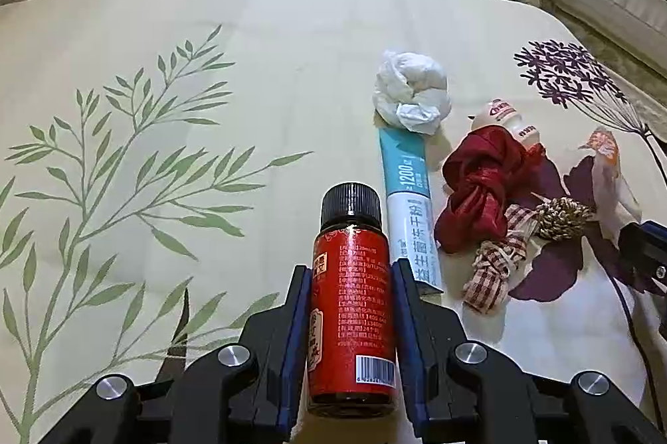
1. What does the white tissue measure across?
3.9cm
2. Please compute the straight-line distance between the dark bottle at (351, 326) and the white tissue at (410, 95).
13.5cm
